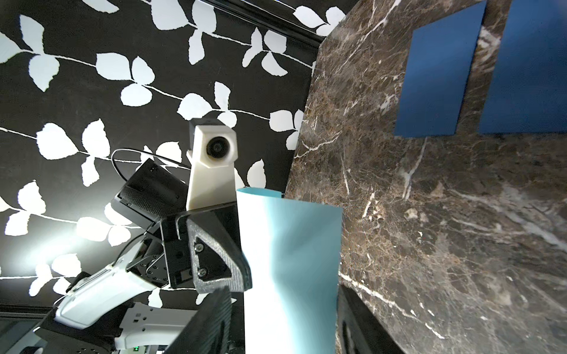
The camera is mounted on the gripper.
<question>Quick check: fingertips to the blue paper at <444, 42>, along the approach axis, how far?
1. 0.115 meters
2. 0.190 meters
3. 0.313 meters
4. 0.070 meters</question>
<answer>2.</answer>
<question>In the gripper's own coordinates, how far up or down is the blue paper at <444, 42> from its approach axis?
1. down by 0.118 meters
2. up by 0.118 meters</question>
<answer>2.</answer>
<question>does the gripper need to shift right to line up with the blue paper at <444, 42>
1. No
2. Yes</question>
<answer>2.</answer>
